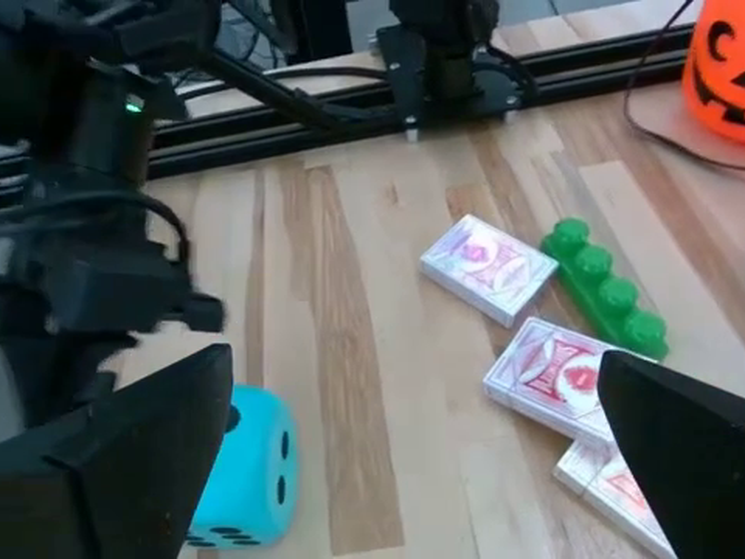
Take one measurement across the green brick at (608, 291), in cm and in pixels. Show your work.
Physical span ~ 3.9 cm
Opposite edges: (582, 312), (625, 279)
Apparent span = sqrt((625 - 582)**2 + (312 - 279)**2) = 54 px
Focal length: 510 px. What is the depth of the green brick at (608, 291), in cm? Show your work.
Depth = focal length * physical span / apparent span = 510 * 3.9 / 54 = 36.8 cm
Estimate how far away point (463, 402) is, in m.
0.36
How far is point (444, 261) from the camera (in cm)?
41.9
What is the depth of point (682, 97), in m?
0.53
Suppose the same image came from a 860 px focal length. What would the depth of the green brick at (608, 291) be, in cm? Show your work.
Depth = focal length * physical span / apparent span = 860 * 3.9 / 54 = 62.1 cm
